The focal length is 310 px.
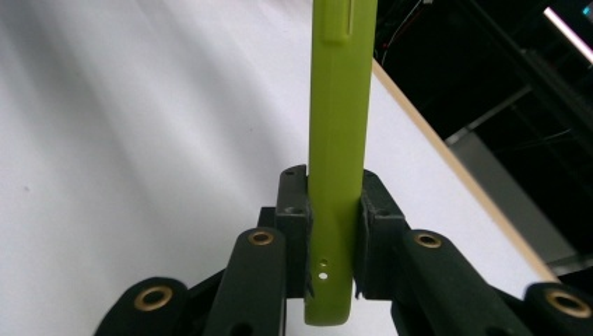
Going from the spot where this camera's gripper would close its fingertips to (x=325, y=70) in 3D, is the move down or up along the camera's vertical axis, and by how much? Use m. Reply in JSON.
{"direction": "up", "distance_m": 0.030}

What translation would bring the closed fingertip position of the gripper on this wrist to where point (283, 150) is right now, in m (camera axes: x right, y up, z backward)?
(-0.018, 0.019, -0.108)

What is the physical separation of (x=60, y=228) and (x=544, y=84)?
3.447 feet

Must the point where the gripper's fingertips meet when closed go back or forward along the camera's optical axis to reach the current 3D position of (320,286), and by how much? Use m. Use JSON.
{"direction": "back", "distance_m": 0.026}

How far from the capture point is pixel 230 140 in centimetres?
19.7

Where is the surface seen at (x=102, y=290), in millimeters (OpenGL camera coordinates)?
(-77, -48, -119)

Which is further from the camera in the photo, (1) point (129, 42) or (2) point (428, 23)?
(2) point (428, 23)

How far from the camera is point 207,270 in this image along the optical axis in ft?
0.48

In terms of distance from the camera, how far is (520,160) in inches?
50.95

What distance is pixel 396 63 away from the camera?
1.44 metres

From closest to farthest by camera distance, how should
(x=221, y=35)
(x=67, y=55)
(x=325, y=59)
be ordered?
(x=325, y=59) < (x=67, y=55) < (x=221, y=35)

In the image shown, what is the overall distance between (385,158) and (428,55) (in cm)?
126.0

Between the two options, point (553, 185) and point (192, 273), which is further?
point (553, 185)

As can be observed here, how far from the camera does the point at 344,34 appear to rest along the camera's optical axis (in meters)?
0.07

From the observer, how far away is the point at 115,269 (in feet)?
0.41

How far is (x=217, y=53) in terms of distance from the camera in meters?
0.24

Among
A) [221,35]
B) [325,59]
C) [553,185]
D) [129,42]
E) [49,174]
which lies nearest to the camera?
[325,59]

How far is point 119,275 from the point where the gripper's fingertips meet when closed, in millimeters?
91

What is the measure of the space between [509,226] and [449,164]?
0.11 m

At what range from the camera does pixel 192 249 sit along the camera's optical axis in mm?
147

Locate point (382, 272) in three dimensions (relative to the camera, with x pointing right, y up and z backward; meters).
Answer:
(0.021, -0.026, -0.075)

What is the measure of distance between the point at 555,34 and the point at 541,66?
242mm

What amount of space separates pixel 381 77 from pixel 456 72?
103.7 cm

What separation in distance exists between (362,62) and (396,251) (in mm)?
45

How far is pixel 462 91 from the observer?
1.31 m

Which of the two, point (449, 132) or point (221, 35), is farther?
point (449, 132)

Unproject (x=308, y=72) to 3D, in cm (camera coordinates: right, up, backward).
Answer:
(1.2, 9.5, -30.3)
